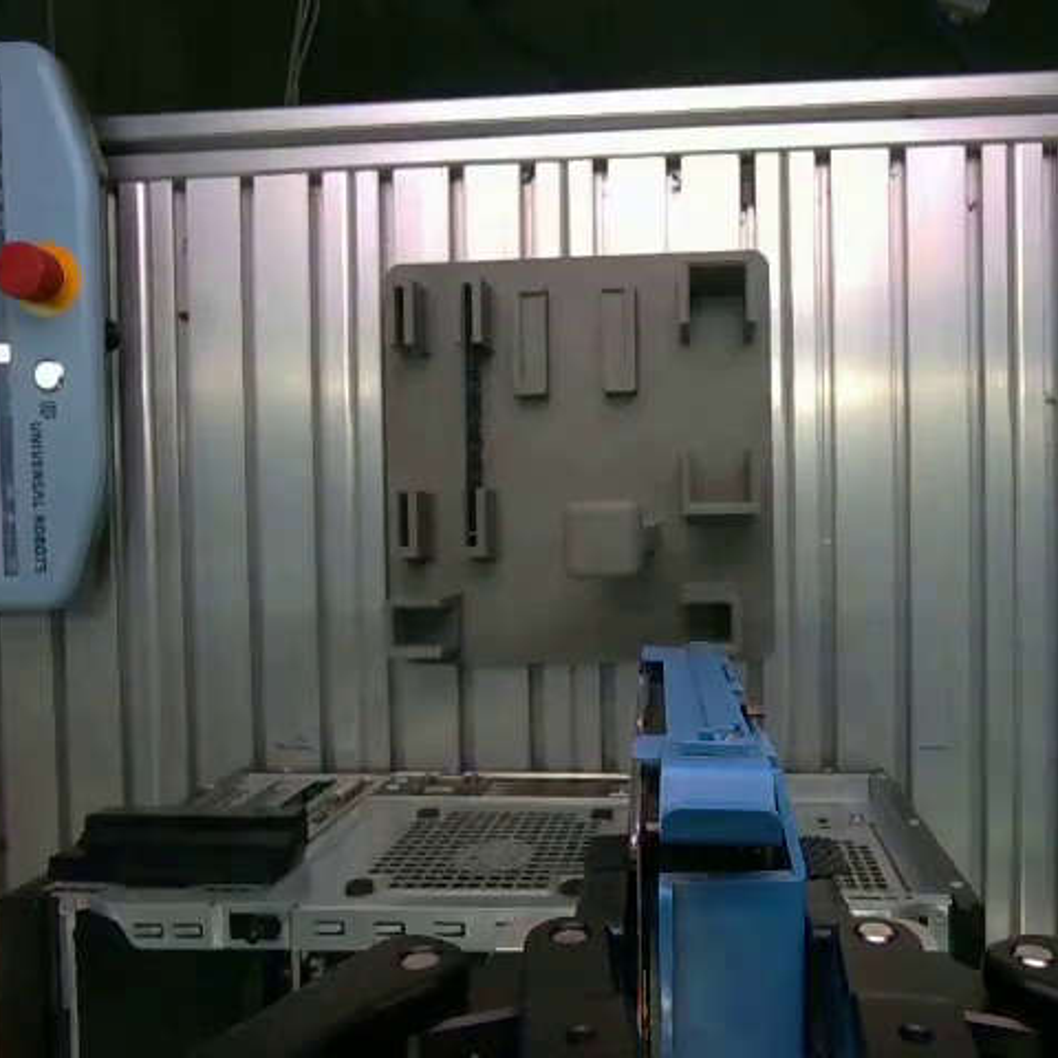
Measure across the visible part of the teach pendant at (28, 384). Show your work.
Real size ≈ 29.4 cm
Edge pixels: (28, 45), (28, 609)
Apparent size = 609 - 45 = 564 px
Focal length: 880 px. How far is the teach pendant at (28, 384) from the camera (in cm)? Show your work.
Depth = focal length × real size / apparent size = 880 × 29.4 / 564 = 45.9 cm
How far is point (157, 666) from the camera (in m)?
0.496
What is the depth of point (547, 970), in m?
0.102
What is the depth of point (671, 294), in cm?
46.3
